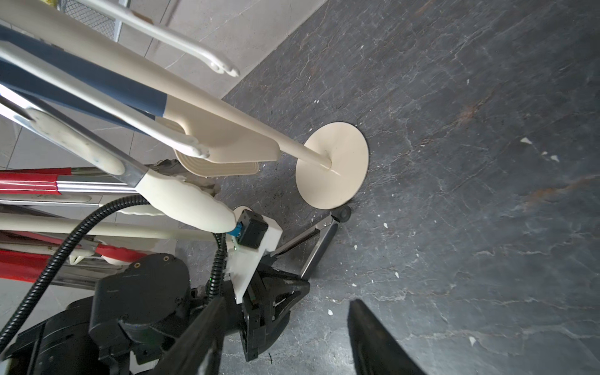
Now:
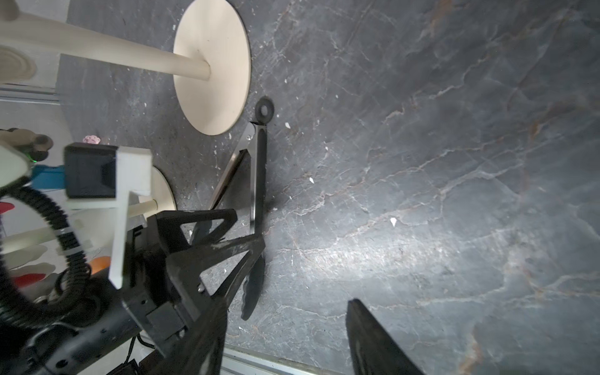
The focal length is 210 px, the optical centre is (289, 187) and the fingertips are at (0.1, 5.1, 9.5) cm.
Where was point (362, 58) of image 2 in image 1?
[462, 204]
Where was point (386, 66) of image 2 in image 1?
[482, 216]
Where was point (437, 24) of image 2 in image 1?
[529, 206]
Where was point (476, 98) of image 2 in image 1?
[561, 268]
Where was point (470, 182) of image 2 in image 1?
[553, 334]
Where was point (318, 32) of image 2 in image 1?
[428, 175]
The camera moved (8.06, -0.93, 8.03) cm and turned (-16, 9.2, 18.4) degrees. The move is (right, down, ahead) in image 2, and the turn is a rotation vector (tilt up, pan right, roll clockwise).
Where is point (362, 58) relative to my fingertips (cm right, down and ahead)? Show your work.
In image 1: (462, 204)
Lens distortion: small
Without the rotation = (462, 204) rotated by (16, -9.2, -18.4) degrees = (407, 99)
Parallax in x = 407 − 362 = 45 px
Pixels from centre = 407 − 289 = 118 px
Depth = (focal length × move right − pixels from centre × move ahead) ÷ parallax = (210 × 8.06 − 118 × 8.03) ÷ 45 = (1692.6 − 947.54) ÷ 45 = 745.06 ÷ 45 = 16.6 cm
Right of the camera ≈ 5.7 cm
Down from the camera ≈ -9.6 cm
From the fingertips = (right, down, depth) − fingertips = (5.7, -9.6, 16.6) − (0.1, 5.1, 9.5) = (5.6, -14.7, 7.1) cm
Between the fingers? no
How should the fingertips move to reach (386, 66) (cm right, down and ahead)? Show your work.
In image 1: (482, 216)
Lens distortion: small, but non-square pixels can throw off triangulation
Depth ≈ 15.7 cm
Right of the camera ≈ 7.3 cm
Down from the camera ≈ -8.5 cm
From the fingertips = (right, down, depth) − fingertips = (7.3, -8.5, 15.7) − (0.1, 5.1, 9.5) = (7.2, -13.6, 6.2) cm
Between the fingers? no
